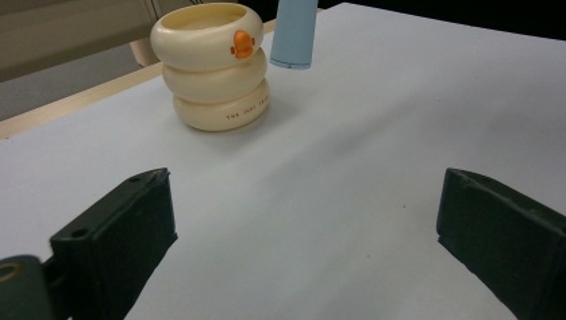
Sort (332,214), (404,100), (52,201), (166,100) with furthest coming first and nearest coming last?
(166,100)
(404,100)
(52,201)
(332,214)

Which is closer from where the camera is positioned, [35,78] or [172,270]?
[172,270]

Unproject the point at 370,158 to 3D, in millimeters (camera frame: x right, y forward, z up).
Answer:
(79, 263, 1)

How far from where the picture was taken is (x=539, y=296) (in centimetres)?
6.3

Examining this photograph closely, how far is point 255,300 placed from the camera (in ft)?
0.584

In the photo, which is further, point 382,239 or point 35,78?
point 35,78

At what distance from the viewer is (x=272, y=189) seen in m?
0.242

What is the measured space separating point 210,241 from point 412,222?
147mm

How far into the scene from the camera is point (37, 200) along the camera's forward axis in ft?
0.814

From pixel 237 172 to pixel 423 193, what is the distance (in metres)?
0.155

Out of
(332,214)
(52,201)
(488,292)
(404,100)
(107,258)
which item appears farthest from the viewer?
(404,100)

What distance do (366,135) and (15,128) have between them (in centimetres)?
42.7

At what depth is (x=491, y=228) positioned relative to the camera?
75 mm

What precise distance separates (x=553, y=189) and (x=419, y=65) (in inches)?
8.69

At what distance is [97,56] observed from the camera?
1665mm

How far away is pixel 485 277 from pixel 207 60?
23.6cm

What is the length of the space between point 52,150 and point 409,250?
13.64 inches

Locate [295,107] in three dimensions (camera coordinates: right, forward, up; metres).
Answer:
(0.014, 0.330, 0.059)

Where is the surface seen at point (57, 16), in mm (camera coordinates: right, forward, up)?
(-1053, 1355, 669)

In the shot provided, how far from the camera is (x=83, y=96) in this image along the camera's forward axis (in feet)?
1.386

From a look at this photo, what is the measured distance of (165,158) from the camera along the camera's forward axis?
11.01 inches

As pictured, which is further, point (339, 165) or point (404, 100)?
point (404, 100)

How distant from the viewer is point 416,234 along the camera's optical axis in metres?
0.205
